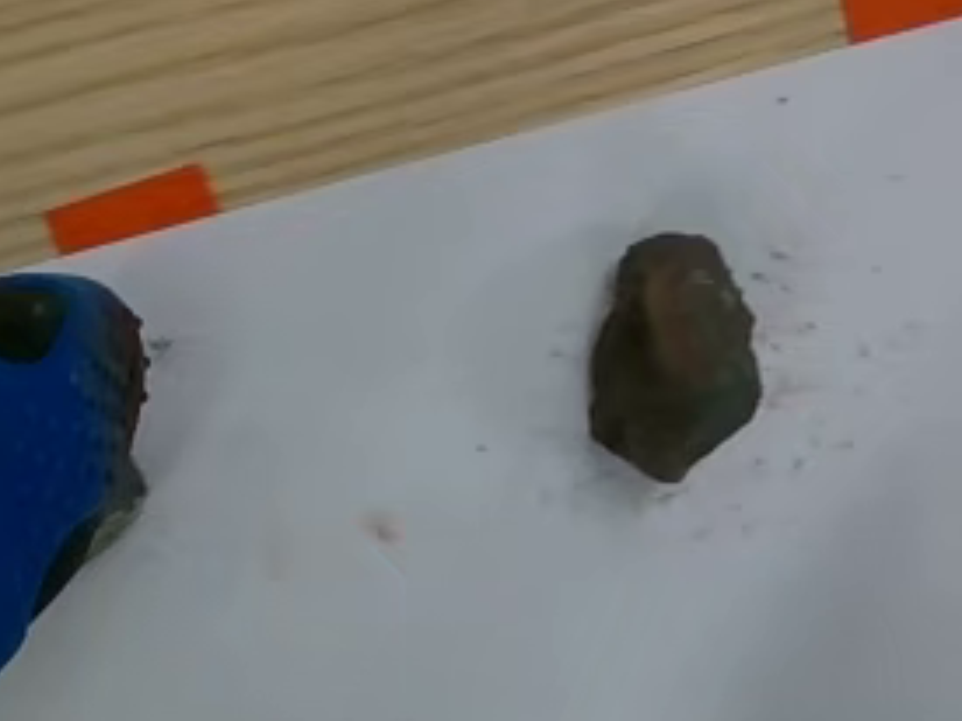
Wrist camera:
**Question:** If you kept only the pixel columns with index above width / 2, would the dark reddish-brown mineral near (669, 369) still be visible?
**Answer:** Yes

**Question:** Sweeping your eyes across from the right edge, would the dark reddish-brown mineral be seen after or before the midpoint?
**Answer:** Before

